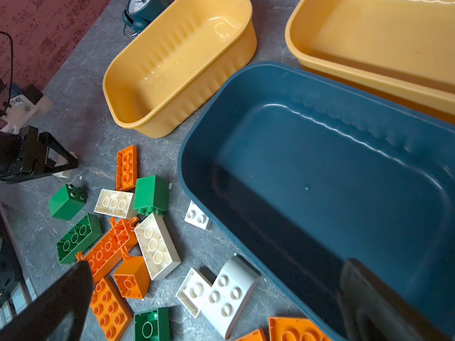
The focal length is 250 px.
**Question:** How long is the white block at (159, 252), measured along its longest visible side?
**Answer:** 2.7 in.

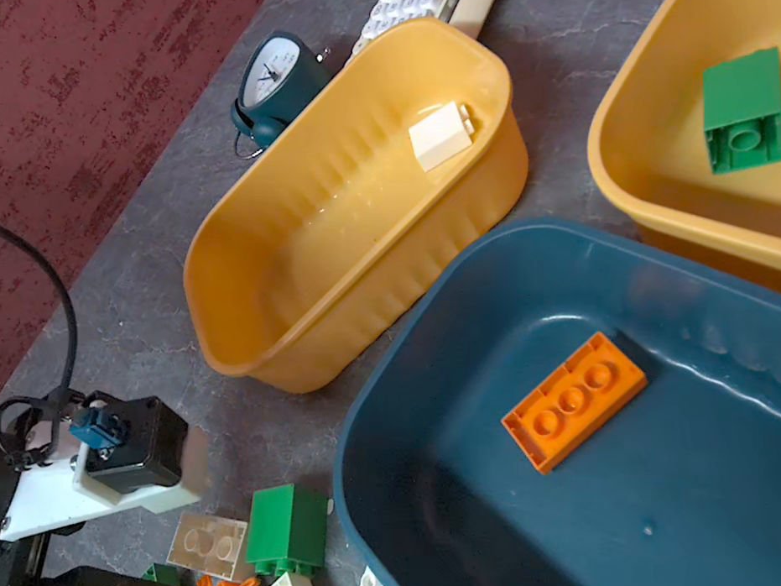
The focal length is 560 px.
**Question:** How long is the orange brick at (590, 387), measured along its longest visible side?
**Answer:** 2.5 in.

